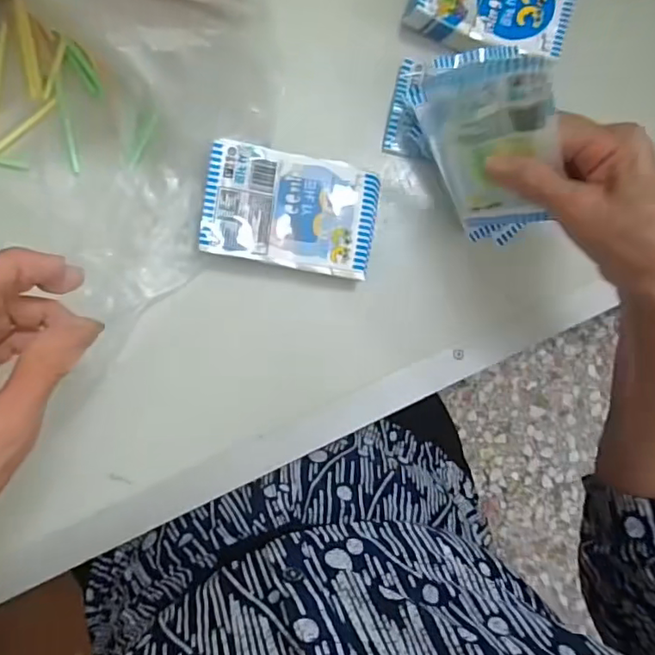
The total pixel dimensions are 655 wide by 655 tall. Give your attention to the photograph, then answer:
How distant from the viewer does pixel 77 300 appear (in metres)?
0.347

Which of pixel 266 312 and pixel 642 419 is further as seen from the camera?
pixel 266 312

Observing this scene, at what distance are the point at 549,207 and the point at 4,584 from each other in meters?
0.378

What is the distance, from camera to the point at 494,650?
0.802ft

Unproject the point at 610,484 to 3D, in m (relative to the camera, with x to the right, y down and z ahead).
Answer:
(0.186, 0.103, 0.358)

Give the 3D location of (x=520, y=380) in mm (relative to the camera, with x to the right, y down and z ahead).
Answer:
(376, 103, 1066)

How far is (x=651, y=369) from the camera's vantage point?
0.307m

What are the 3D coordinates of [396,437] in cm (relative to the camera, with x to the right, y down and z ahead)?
(6.1, 9.8, 48.6)

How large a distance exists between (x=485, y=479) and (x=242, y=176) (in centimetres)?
87.9

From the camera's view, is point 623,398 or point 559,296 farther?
point 559,296

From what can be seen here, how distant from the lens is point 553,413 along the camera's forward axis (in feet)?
3.521

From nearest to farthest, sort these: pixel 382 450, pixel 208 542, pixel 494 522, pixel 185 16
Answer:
pixel 185 16 < pixel 208 542 < pixel 382 450 < pixel 494 522

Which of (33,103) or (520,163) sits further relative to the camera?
(33,103)

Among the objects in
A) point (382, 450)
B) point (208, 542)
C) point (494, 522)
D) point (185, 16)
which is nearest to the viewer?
point (185, 16)

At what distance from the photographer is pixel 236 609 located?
11.79 inches

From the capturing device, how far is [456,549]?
1.060 ft

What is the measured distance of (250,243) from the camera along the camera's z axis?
0.346 metres

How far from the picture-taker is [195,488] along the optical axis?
0.362m

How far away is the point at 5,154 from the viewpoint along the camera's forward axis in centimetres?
34.7

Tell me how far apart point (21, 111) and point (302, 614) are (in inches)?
13.64

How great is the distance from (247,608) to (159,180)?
26.5cm

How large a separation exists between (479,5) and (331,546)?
1.211 ft

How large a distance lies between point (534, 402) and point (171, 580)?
860mm
